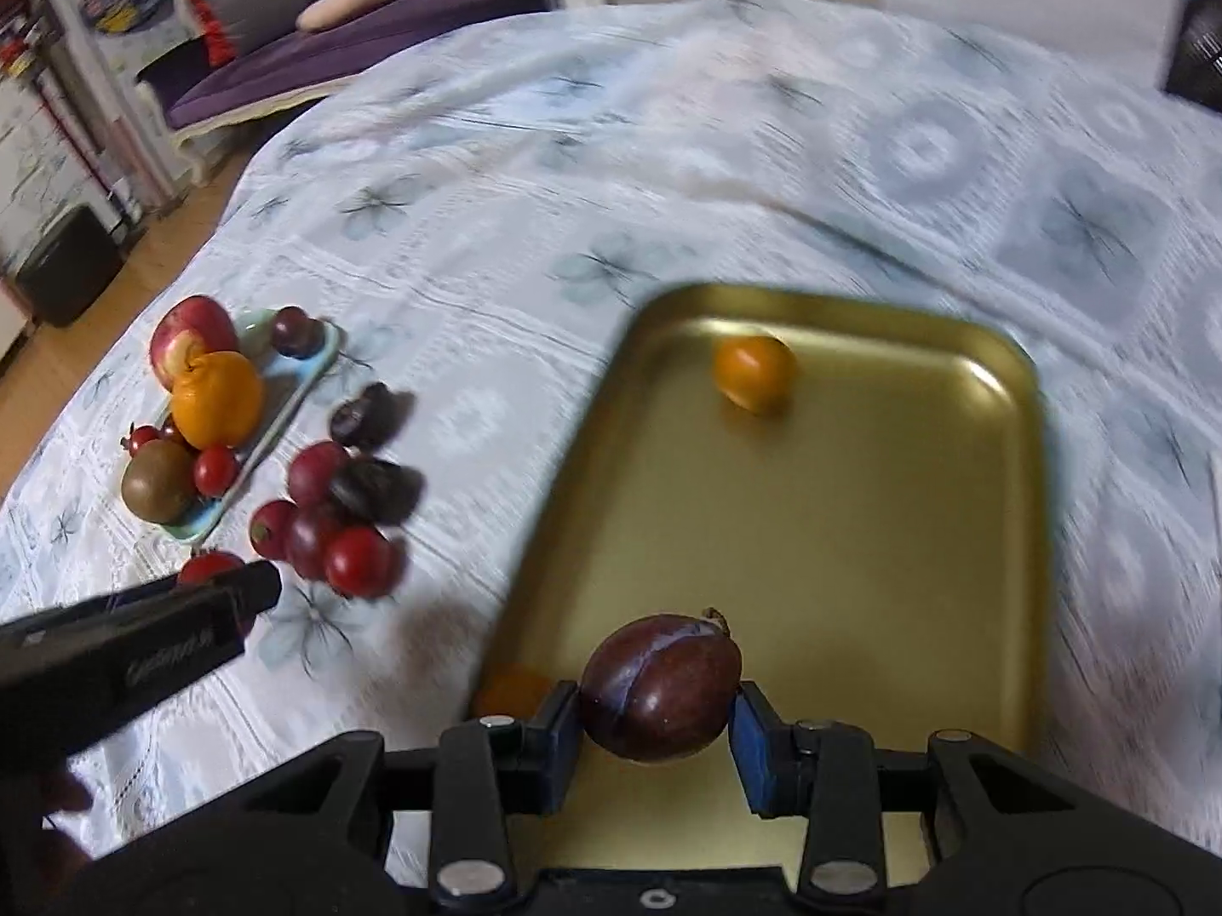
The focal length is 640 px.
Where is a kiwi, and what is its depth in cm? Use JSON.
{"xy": [158, 491], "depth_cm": 32.3}
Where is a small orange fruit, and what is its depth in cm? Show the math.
Location: (753, 372)
Edges: (713, 376), (795, 376)
Size in pixels = 795 - 713 = 82 px
Actual size: about 4.0 cm
Distance = focal length * actual size / size in pixels = 640 * 4.0 / 82 = 31.2 cm
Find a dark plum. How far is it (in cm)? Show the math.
Location: (661, 687)
Edges: (657, 762), (662, 614)
Size in pixels = sqrt((662 - 657)^2 + (762 - 614)^2) = 148 px
Actual size: about 3.3 cm
Distance = focal length * actual size / size in pixels = 640 * 3.3 / 148 = 14.3 cm
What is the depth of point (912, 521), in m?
0.28
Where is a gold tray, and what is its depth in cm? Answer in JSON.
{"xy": [944, 528], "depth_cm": 27.1}
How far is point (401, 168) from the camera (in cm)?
44.2
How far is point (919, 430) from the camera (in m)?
0.29
